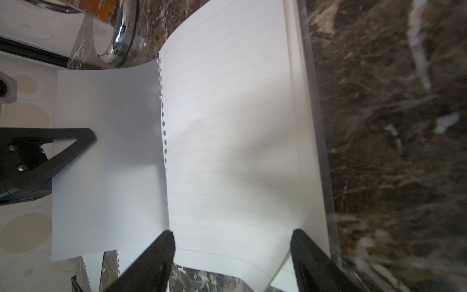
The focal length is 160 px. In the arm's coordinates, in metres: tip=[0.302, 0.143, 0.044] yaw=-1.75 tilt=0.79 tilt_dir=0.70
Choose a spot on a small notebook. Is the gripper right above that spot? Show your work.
Small notebook: at (200, 163)
Going straight down, the gripper lands at: (260, 218)
Error right in the image ≈ -0.057 m
Error up in the image ≈ 0.034 m
Image right, in the arm's axes = (cos(yaw), sin(yaw)) = (cos(-1.75), sin(-1.75)) = (-0.178, -0.984)
Image up, in the arm's axes = (-sin(yaw), cos(yaw)) = (0.984, -0.178)
Move = error right × image right + error up × image up = -0.057 × (-0.178, -0.984) + 0.034 × (0.984, -0.178) = (0.044, 0.050) m
Goal = tip + move = (0.302, 0.143) + (0.044, 0.050) = (0.346, 0.193) m
Length of the move = √(0.044² + 0.050²) = 0.067 m
Lined up (within 0.02 m)? 0.067 ≥ 0.02, so no
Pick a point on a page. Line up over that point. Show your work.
Page: at (242, 169)
Going straight down, the gripper lands at: (260, 218)
Error right in the image ≈ -0.014 m
Error up in the image ≈ 0.033 m
Image right, in the arm's axes = (cos(yaw), sin(yaw)) = (cos(-1.75), sin(-1.75)) = (-0.178, -0.984)
Image up, in the arm's axes = (-sin(yaw), cos(yaw)) = (0.984, -0.178)
Move = error right × image right + error up × image up = -0.014 × (-0.178, -0.984) + 0.033 × (0.984, -0.178) = (0.035, 0.008) m
Goal = tip + move = (0.302, 0.143) + (0.035, 0.008) = (0.337, 0.151) m
Length of the move = √(0.035² + 0.008²) = 0.036 m
Lined up to begin with (within 0.02 m)? 0.036 ≥ 0.02, so no
